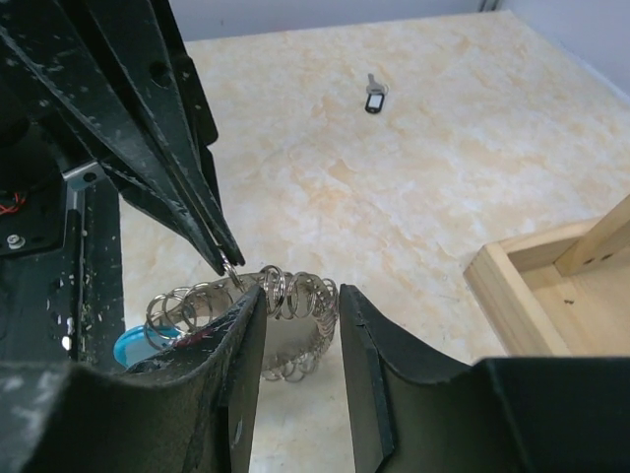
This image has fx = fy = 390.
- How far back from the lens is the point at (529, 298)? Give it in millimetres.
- 303 mm.
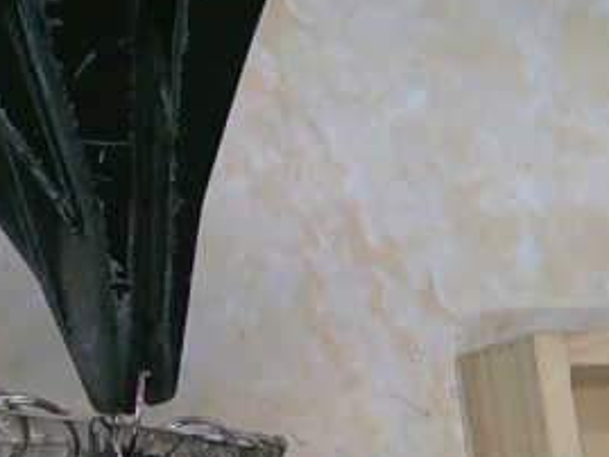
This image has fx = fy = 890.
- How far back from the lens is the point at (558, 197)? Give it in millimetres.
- 451 mm.
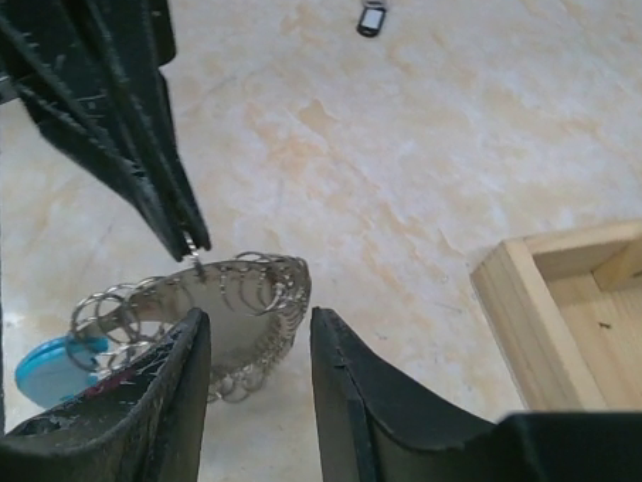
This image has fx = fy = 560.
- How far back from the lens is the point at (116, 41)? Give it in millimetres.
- 148 mm.
